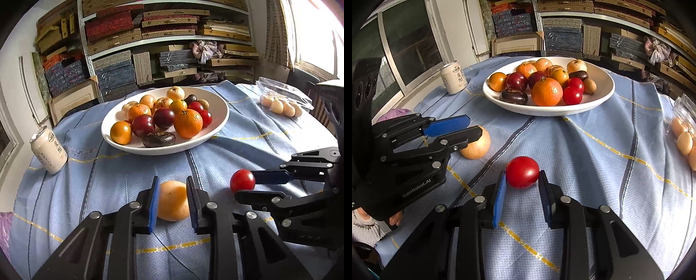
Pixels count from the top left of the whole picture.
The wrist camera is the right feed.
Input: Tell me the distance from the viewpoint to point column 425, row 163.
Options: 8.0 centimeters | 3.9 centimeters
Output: 8.0 centimeters
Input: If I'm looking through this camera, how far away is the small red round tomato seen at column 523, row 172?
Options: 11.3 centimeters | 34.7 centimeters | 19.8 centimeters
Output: 11.3 centimeters
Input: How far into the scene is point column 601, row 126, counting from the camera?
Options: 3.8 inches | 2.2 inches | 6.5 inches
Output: 6.5 inches
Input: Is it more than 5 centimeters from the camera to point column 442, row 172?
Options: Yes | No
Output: Yes
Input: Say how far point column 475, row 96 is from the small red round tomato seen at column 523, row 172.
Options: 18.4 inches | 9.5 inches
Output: 9.5 inches
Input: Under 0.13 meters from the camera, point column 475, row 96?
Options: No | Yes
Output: No
